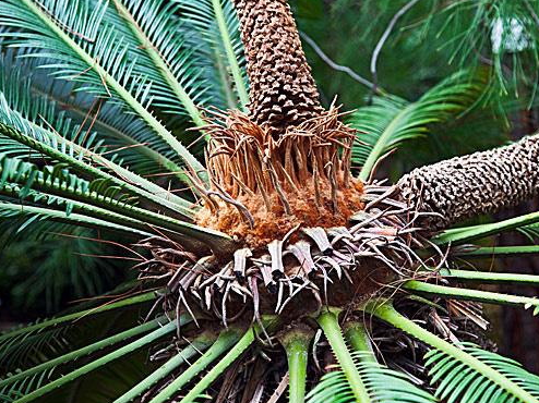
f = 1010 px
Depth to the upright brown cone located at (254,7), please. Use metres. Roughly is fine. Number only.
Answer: 1.4
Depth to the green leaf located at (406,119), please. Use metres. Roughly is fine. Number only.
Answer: 1.7
